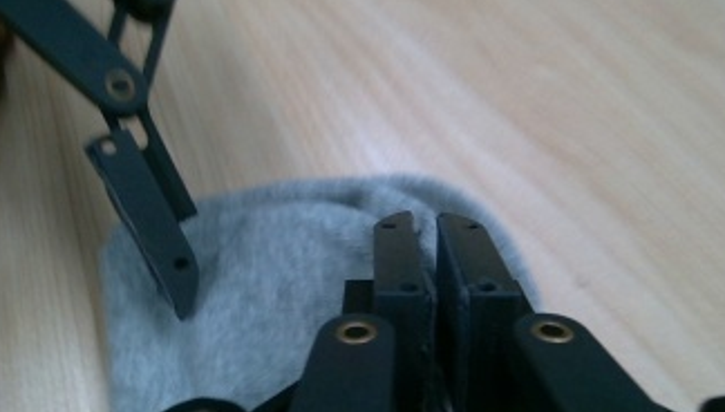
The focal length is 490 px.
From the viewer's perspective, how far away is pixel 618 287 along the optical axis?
0.455 ft

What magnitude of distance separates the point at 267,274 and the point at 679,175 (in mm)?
147

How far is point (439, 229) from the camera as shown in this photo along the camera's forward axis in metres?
0.095

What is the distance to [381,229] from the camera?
0.315 ft

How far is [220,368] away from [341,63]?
0.122 meters

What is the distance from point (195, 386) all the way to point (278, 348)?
0.016 m

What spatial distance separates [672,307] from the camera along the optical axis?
0.137 meters

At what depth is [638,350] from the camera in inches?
5.06

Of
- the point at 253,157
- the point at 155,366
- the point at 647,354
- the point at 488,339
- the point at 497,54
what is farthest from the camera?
the point at 497,54

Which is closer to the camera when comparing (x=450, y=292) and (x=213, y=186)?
(x=450, y=292)

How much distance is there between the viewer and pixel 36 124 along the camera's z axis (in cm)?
15.3

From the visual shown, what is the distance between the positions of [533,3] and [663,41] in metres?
0.059

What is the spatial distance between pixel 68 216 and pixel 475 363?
118mm

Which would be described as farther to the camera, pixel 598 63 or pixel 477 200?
pixel 598 63

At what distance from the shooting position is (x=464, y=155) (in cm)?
16.2

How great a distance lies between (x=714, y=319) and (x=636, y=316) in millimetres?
25

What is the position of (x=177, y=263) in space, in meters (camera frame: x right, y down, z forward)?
(-0.035, 0.011, 0.095)

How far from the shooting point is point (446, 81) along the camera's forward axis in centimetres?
18.1

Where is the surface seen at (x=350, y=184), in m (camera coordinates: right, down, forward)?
(-0.003, -0.006, 0.139)

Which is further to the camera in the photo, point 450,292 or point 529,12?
point 529,12

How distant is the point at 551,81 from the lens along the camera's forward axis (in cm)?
18.6

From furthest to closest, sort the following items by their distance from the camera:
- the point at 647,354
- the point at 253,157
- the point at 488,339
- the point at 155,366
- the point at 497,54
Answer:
the point at 497,54, the point at 253,157, the point at 647,354, the point at 155,366, the point at 488,339

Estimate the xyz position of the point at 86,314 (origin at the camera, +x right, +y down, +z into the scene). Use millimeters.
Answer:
(-67, 27, 121)
